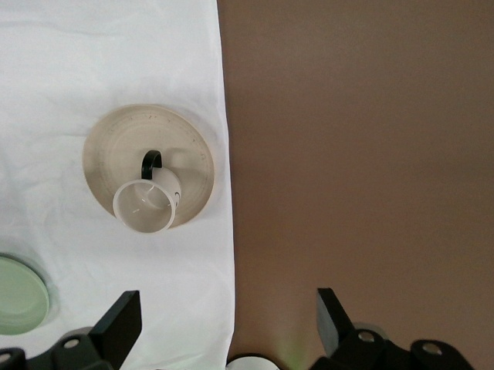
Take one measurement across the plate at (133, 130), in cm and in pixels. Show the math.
Real size ≈ 22.7 cm
Opposite edges: (83, 149), (213, 176)
Apparent size = √((213 - 83)² + (176 - 149)²) = 133 px
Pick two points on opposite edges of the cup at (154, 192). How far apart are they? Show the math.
Real size ≈ 11.7 cm
Opposite edges: (128, 227), (172, 171)
Apparent size = √((172 - 128)² + (227 - 171)²) = 71 px
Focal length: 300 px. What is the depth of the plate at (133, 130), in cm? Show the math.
Depth = focal length × real size / apparent size = 300 × 22.7 / 133 = 51.2 cm
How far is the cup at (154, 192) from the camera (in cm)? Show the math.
Depth = focal length × real size / apparent size = 300 × 11.7 / 71 = 49.4 cm
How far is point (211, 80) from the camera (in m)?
0.482
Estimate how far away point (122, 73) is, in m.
0.480
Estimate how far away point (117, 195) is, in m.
0.459
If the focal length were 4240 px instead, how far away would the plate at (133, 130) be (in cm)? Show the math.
Depth = focal length × real size / apparent size = 4240 × 22.7 / 133 = 723.7 cm
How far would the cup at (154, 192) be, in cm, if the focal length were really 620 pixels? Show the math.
Depth = focal length × real size / apparent size = 620 × 11.7 / 71 = 102.2 cm
